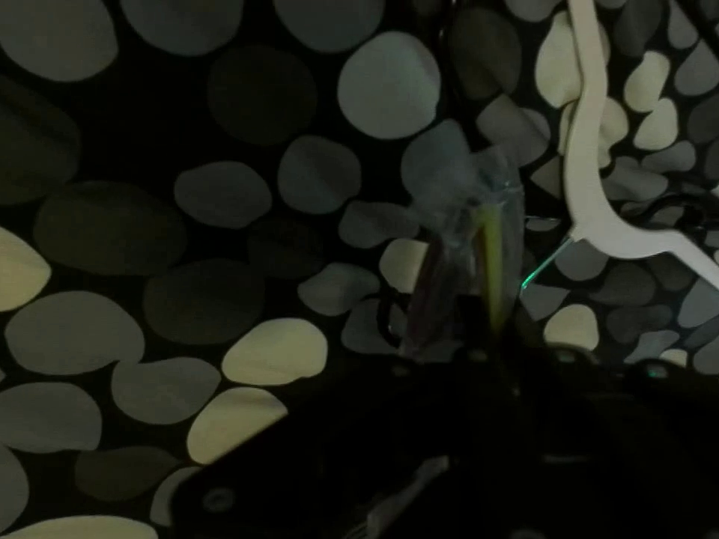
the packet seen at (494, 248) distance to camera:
16.1 cm
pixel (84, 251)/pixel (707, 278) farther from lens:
pixel (707, 278)
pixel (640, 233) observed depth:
30.8 cm
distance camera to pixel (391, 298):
30.4 cm
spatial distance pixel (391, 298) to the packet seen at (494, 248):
14.6 cm
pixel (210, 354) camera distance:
28.4 cm
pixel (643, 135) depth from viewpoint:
28.2 cm
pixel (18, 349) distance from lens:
25.5 cm
